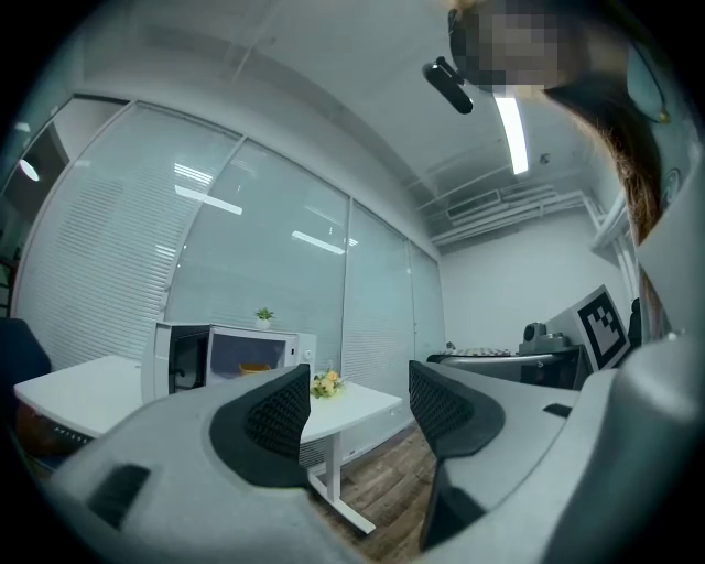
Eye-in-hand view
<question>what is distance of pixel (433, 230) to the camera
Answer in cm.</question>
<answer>294.7</answer>
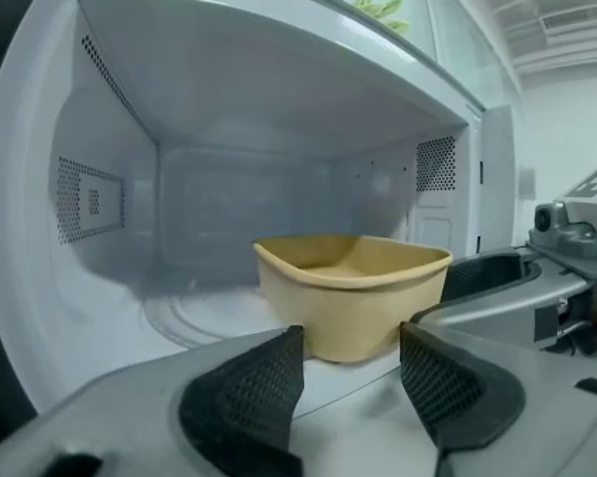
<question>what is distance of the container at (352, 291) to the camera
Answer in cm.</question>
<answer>9.9</answer>
